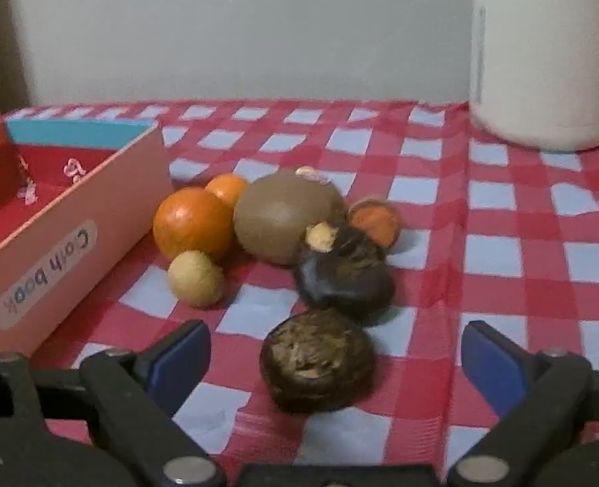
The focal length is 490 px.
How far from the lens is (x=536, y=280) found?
0.23m

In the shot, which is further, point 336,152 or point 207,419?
point 336,152

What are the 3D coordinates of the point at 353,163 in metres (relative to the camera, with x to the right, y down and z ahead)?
(0.038, -0.057, 0.349)

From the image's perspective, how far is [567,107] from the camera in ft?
1.03

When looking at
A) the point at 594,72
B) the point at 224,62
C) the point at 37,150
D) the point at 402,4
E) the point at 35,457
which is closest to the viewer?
the point at 35,457

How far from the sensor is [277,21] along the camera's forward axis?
0.48 metres

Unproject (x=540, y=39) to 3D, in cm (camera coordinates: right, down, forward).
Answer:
(16.8, -14.2, 29.6)

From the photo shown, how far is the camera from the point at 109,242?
10.20 inches

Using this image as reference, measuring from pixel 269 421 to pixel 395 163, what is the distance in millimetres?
221

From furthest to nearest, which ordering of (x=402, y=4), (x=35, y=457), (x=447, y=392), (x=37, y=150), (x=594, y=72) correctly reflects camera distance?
(x=402, y=4)
(x=37, y=150)
(x=594, y=72)
(x=447, y=392)
(x=35, y=457)

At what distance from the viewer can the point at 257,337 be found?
0.22 m

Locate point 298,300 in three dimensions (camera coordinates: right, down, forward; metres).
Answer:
(-0.001, 0.027, 0.234)

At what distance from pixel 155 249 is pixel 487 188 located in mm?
208

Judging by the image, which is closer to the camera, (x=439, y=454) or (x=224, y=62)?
(x=439, y=454)

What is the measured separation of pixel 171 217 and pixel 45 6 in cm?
51.9

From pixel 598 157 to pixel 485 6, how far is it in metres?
0.14

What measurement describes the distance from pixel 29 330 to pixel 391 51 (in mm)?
409

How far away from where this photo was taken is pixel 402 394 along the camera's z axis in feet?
0.60

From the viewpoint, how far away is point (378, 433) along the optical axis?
168 millimetres

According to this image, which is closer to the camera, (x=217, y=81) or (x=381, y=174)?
(x=381, y=174)

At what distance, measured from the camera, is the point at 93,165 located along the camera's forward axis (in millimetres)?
330

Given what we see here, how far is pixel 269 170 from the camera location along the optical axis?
0.35m

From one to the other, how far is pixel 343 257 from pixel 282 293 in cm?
4.0
